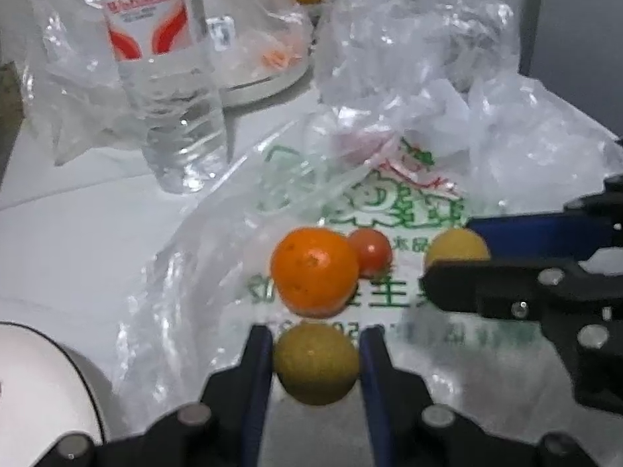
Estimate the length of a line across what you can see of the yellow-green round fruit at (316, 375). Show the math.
Real size ≈ 2.5 cm
Opposite edges: (316, 322), (316, 406)
Apparent size = 406 - 322 = 84 px
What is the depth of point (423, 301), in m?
0.22
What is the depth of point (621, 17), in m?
0.37
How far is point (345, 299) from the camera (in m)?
0.20
